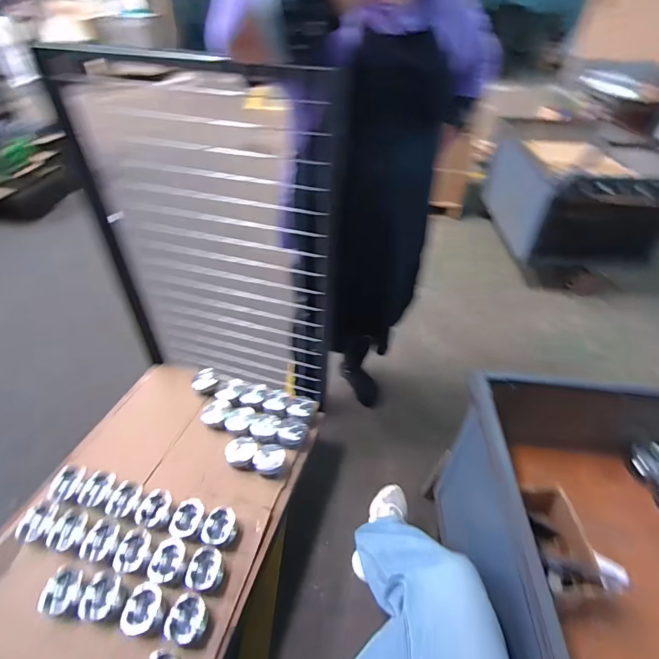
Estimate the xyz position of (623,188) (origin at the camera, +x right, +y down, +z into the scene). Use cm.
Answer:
(138.3, -66.0, 179.2)

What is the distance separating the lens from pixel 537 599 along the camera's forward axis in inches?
20.00

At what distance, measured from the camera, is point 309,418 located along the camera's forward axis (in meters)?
1.256

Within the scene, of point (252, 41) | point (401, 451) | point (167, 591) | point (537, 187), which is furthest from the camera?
point (537, 187)

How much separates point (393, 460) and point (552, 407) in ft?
2.272

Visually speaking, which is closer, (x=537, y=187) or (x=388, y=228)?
(x=388, y=228)

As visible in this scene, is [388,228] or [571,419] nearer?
[571,419]

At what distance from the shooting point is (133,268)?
1225mm

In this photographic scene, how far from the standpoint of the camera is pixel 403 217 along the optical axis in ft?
3.592

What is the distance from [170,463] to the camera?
1142 mm

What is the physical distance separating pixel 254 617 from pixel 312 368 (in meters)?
0.694

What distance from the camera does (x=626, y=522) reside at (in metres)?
0.778

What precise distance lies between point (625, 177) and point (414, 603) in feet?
6.641

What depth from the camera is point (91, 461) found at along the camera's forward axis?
1.087 m

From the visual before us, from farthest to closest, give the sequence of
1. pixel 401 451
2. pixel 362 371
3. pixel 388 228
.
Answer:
pixel 362 371
pixel 401 451
pixel 388 228

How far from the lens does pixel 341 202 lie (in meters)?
0.990

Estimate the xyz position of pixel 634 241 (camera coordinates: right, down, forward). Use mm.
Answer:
(1485, -427, 1848)

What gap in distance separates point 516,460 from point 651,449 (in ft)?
1.054

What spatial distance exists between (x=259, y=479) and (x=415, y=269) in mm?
800

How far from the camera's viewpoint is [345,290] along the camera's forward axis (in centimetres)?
115.0

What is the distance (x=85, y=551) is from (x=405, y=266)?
1.134 m

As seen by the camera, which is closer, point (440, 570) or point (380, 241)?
point (440, 570)

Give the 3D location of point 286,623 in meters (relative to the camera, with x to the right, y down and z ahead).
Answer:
(-0.116, 0.786, 1.003)
